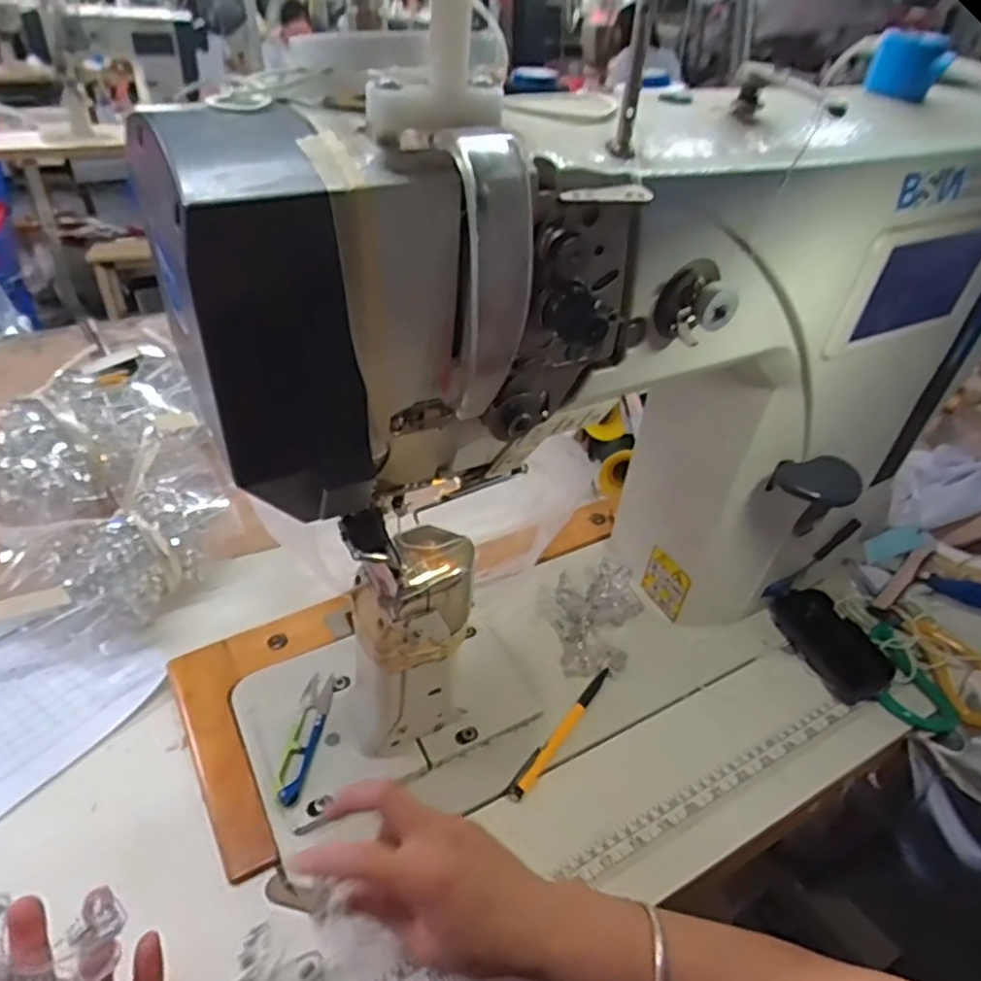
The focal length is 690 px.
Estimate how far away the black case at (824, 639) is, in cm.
61.8
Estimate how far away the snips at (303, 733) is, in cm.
51.4
